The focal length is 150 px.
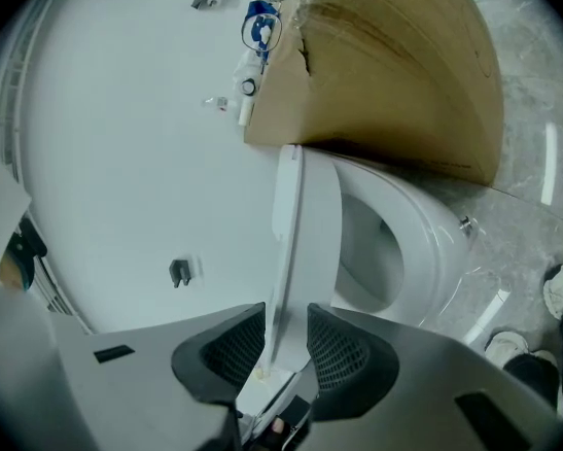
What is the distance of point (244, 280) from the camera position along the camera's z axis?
1.102m

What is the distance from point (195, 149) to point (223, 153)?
0.156m

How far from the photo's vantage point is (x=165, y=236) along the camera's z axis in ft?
2.769

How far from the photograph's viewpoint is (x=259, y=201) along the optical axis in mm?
908

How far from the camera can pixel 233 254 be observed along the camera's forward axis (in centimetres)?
100.0

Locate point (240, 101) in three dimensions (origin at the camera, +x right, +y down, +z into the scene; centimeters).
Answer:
(-14.7, -44.0, 46.3)

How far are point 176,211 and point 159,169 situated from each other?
0.256m

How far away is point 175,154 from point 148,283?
946 millimetres

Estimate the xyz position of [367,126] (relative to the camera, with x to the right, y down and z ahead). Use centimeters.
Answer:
(15.0, -17.6, 22.6)

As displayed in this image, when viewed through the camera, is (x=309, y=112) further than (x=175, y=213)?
No

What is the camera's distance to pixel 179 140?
68.1cm

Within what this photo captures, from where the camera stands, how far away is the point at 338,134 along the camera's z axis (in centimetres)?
31.8

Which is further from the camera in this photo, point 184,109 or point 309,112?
point 184,109

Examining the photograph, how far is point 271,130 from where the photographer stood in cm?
41.8

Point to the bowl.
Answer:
(380, 258)

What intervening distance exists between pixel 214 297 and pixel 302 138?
1.210 metres

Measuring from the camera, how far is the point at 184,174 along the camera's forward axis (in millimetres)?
752

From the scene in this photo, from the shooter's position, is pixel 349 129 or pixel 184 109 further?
pixel 184 109
